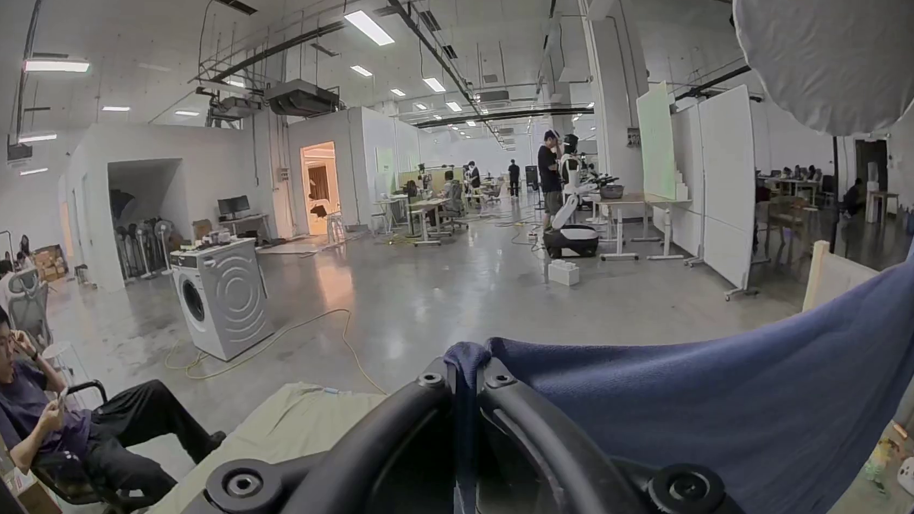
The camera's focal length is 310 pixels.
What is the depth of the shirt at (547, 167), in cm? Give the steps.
Physical span ≈ 64.3 cm
Edge pixels: (544, 145), (551, 191)
Apparent span = √((551 - 544)² + (191 - 145)²) = 47 px
Distance from the camera = focal length × physical span / apparent span = 310 × 64.3 / 47 = 424.1 cm
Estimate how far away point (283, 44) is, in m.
4.019
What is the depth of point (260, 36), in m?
4.508
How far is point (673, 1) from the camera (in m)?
4.622
